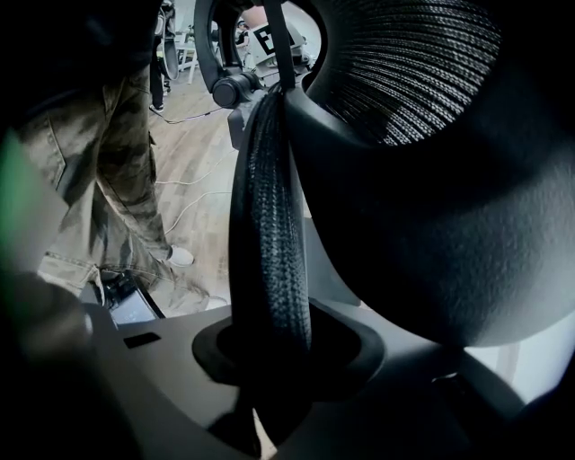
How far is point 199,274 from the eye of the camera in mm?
752

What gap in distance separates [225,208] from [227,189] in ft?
0.655

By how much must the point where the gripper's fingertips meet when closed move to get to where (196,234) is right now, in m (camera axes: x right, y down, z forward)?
(-0.630, -0.013, 0.727)

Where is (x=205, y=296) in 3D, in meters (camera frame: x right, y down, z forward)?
(-0.517, 0.416, 0.717)

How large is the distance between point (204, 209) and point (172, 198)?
0.280 meters

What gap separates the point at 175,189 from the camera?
867mm

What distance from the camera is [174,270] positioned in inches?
26.89

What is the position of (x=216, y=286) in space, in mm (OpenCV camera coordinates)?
(-459, 366, 775)

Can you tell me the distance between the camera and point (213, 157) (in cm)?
114.5

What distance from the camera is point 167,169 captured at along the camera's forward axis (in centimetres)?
88.2

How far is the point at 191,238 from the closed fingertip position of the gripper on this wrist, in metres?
0.960

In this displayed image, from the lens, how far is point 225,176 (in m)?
1.125

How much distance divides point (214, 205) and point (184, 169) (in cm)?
46.8

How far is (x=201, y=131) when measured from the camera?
1.208m

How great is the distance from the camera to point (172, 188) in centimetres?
85.5

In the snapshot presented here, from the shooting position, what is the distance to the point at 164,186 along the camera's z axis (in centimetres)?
83.0

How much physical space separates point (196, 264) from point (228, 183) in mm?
724

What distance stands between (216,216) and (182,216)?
0.245 metres

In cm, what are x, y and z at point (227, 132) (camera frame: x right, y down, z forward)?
(-74.7, -118.9, 138.1)

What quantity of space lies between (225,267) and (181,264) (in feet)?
0.949
